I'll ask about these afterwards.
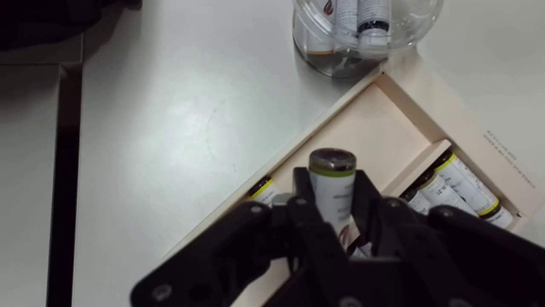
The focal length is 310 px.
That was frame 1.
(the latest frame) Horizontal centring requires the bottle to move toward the left.
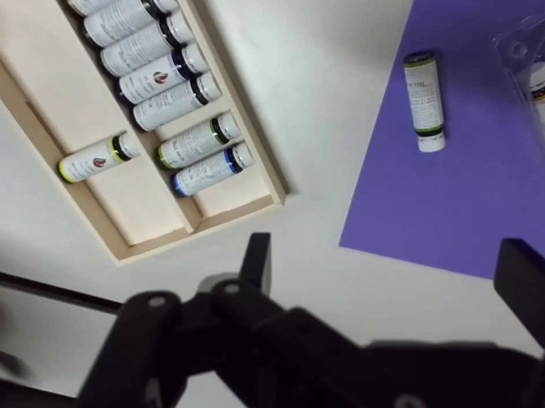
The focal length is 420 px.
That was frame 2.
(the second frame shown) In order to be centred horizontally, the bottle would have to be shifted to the left.
